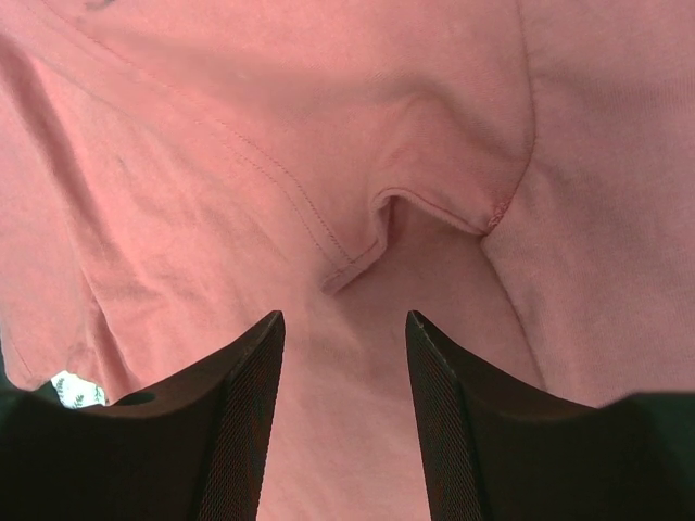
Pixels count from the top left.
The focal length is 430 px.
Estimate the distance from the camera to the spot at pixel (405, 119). 14.3 centimeters
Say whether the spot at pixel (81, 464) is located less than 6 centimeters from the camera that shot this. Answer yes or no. yes
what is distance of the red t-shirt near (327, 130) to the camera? 15.9 centimeters
